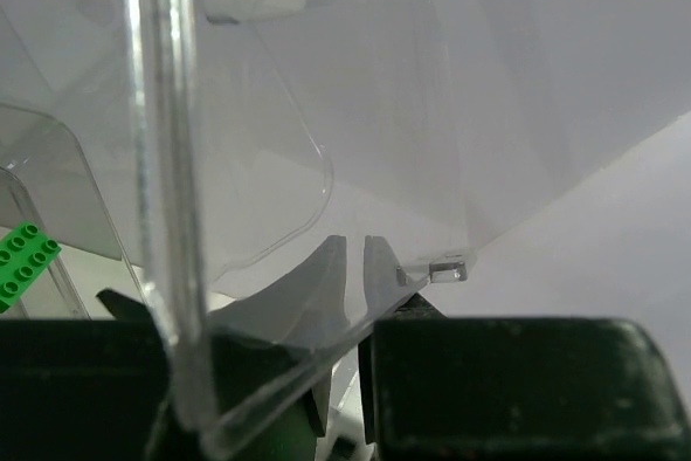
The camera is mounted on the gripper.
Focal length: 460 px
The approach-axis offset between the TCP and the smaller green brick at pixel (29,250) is 8.1 cm.
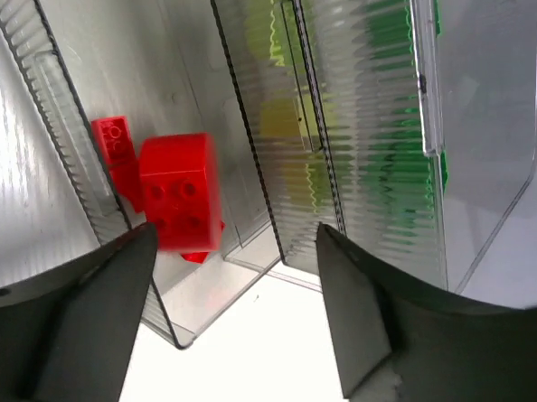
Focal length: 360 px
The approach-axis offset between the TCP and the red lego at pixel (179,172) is 2.2 cm.
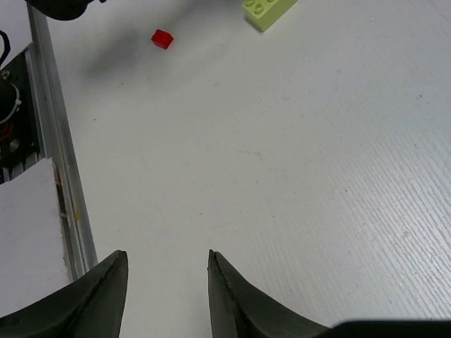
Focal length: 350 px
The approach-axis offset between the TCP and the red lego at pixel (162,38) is 35.8 cm.
